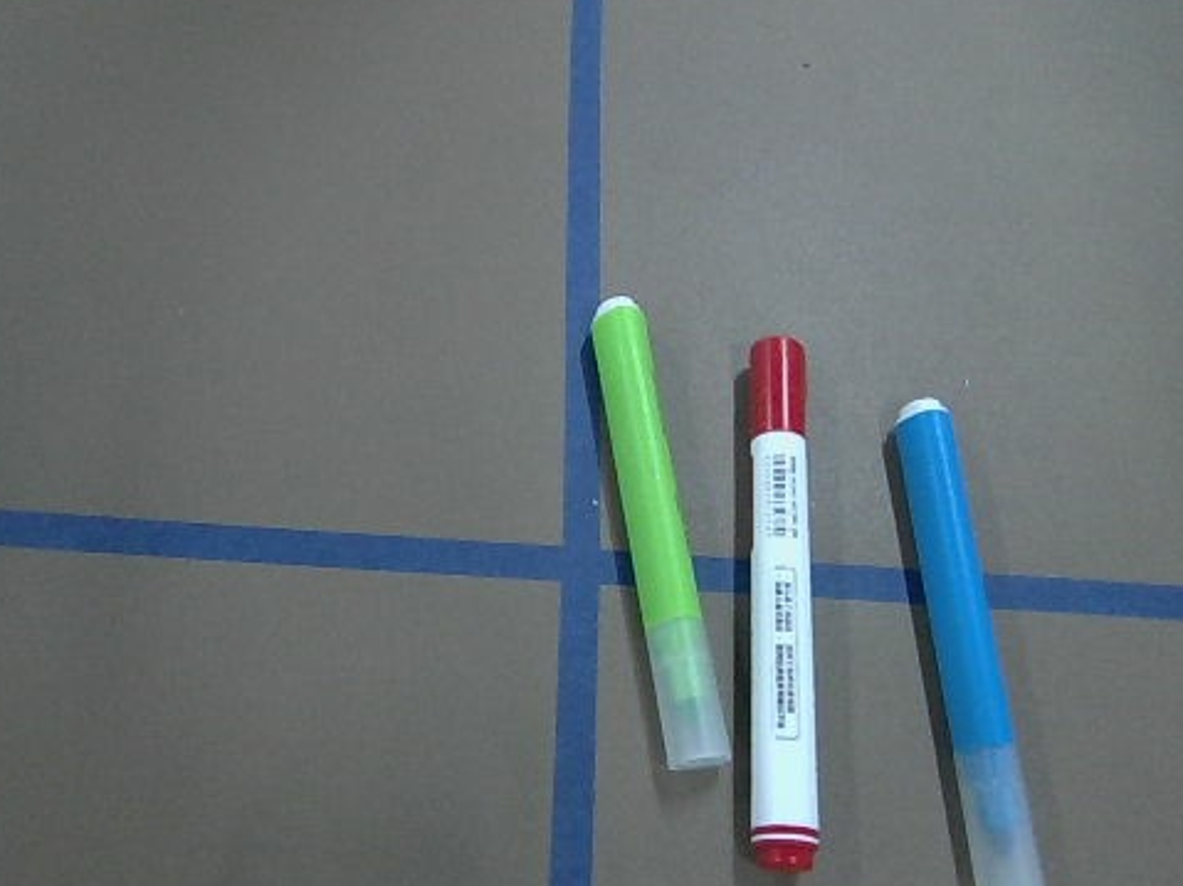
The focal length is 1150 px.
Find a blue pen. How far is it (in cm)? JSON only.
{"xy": [999, 832], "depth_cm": 26.9}
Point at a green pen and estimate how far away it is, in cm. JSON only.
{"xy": [665, 578], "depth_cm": 28.9}
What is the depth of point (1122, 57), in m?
0.40
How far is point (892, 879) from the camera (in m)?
0.27
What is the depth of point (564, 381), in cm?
32.3
